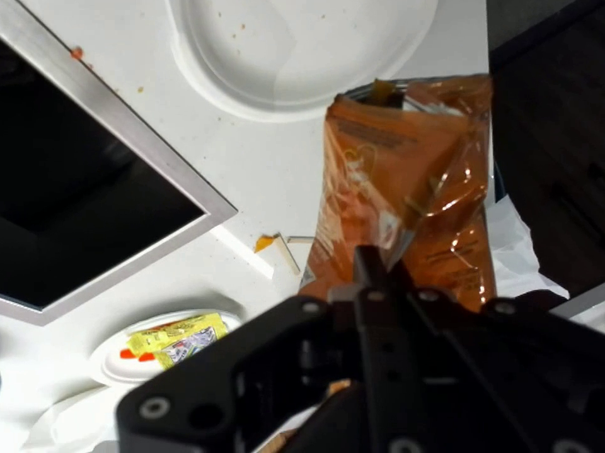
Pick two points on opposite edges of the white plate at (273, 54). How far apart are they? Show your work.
Actual size ≈ 12.8 cm
Edges: (175, 61), (406, 61)
Apparent size = 406 - 175 = 231 px
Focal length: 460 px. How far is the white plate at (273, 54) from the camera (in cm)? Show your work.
Distance from the camera = focal length · actual size / apparent size = 460 · 12.8 / 231 = 25.5 cm
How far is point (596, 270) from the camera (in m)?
1.084
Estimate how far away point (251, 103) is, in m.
0.258
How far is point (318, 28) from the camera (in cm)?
24.4
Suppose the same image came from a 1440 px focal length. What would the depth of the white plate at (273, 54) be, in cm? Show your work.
Distance from the camera = focal length · actual size / apparent size = 1440 · 12.8 / 231 = 79.8 cm
